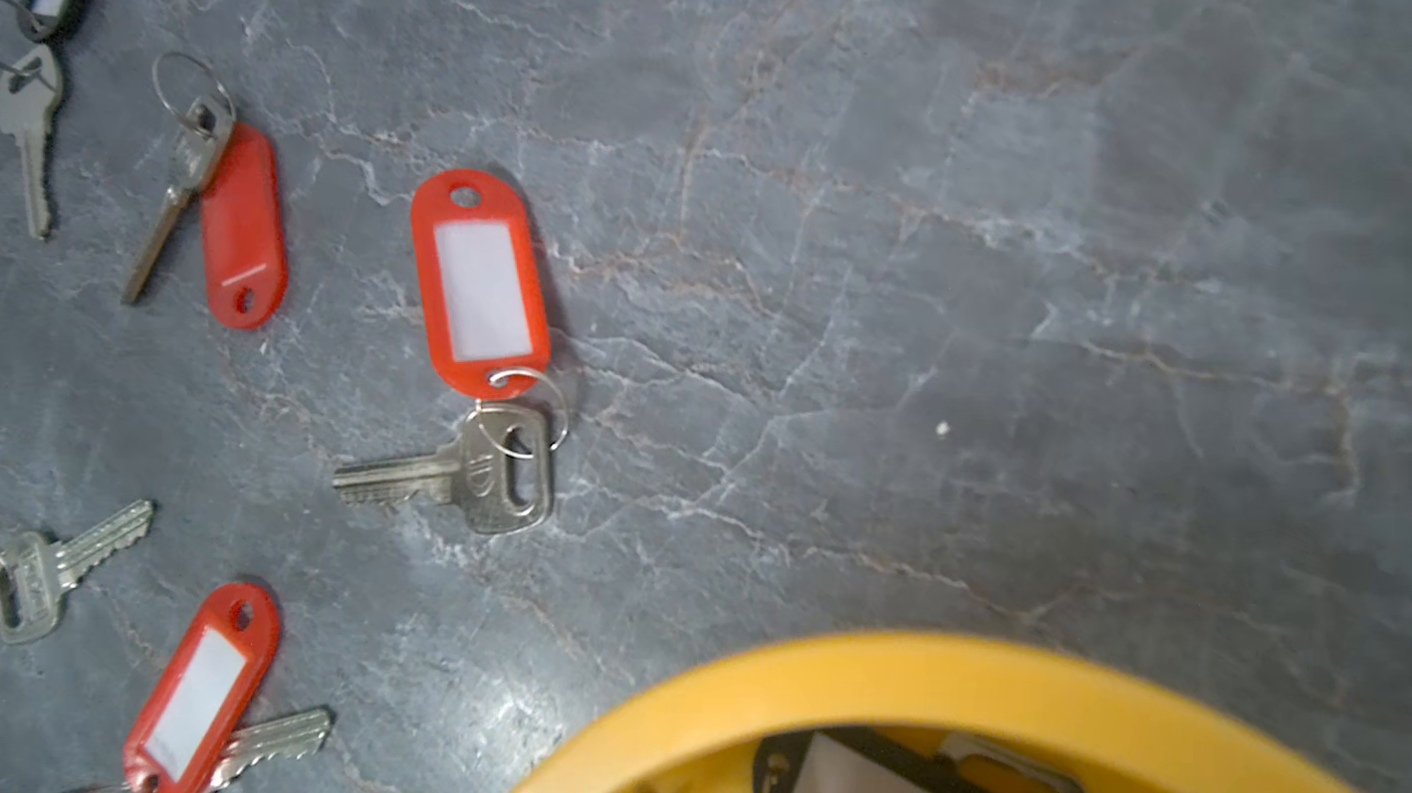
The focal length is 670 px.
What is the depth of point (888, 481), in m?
0.117
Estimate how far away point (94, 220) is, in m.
0.178
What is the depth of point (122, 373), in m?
0.168
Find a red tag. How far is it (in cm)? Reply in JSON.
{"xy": [179, 738], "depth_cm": 14.4}
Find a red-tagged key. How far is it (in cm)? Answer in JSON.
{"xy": [484, 311], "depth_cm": 13.1}
